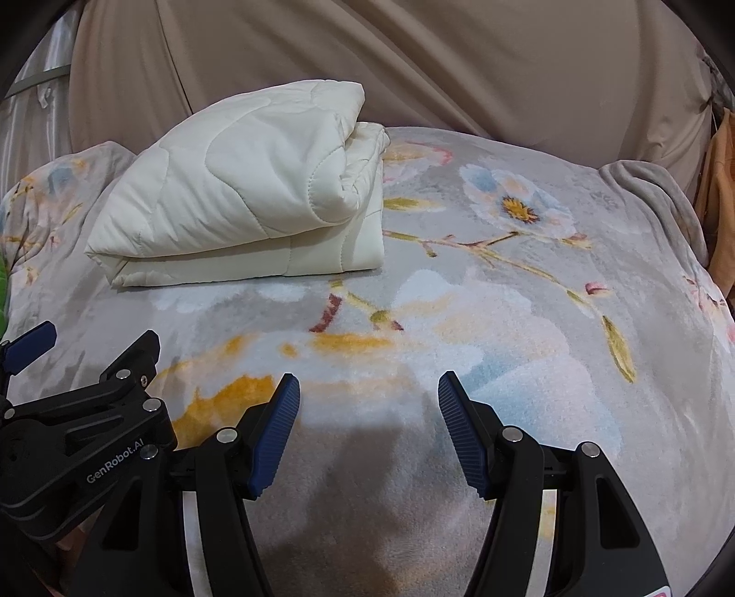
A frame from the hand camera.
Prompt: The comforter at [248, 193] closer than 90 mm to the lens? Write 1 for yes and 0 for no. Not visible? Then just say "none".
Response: 0

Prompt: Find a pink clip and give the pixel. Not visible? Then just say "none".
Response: none

